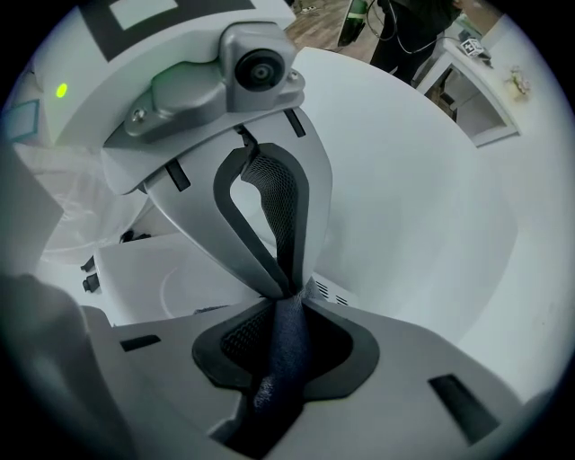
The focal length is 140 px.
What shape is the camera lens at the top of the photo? Round
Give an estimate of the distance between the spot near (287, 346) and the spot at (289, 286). about 5.4 centimeters
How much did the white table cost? I can't tell the table's price from the photo.
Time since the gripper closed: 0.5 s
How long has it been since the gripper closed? 0.5 s
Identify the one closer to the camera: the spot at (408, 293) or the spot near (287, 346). the spot near (287, 346)
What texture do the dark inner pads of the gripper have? A fine mesh-like texture
